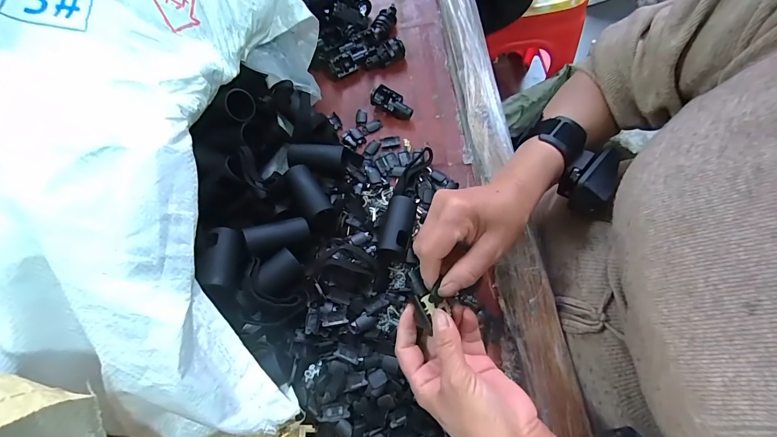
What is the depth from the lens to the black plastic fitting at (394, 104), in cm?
42.1
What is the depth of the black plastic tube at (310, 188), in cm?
36.4
